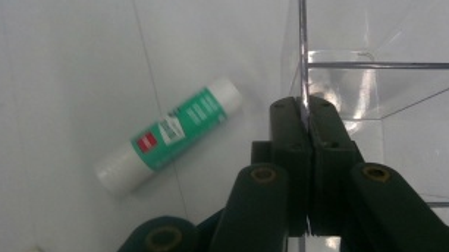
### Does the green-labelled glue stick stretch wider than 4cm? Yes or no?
no

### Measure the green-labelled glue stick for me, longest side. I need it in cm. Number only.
9.5

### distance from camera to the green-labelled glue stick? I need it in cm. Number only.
18.6

